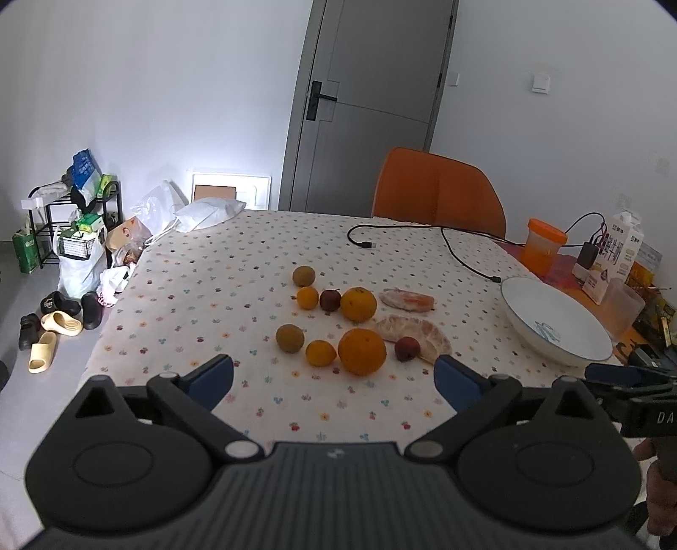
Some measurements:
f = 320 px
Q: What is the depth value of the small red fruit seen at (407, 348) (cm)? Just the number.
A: 30.0
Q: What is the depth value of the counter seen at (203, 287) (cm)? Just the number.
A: 35.4
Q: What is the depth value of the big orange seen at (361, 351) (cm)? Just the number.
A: 26.8
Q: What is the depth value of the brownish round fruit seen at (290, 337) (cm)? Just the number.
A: 28.3
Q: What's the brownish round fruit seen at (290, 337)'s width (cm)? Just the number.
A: 2.7
